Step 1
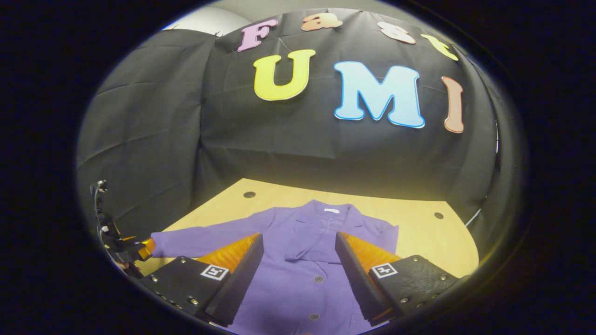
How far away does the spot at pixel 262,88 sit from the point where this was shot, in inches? 22.7 in
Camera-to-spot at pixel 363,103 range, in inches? 18.6 in
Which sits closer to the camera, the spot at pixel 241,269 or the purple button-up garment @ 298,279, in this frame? the spot at pixel 241,269
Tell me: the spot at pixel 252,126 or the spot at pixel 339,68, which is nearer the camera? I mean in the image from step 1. the spot at pixel 339,68
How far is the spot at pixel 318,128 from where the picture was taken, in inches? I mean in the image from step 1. 22.4 in
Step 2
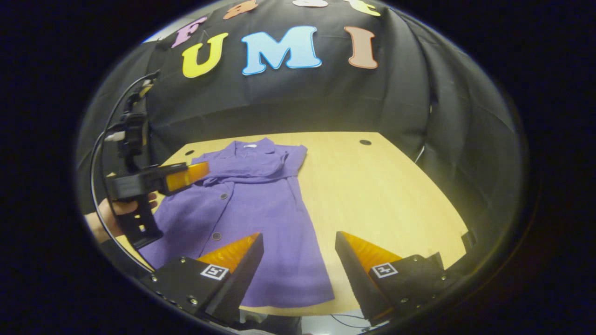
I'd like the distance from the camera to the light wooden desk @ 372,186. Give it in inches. 13.7 in
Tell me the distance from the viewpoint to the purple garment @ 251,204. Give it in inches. 12.2 in
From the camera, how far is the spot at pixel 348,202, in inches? 12.2 in
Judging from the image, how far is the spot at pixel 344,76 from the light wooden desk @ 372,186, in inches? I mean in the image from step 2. 21.5 in
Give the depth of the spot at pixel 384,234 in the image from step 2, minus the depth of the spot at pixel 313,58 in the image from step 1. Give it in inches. -9.3 in
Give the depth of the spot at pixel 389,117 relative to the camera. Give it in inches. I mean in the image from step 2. 23.7 in
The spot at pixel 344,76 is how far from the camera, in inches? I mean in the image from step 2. 20.1 in
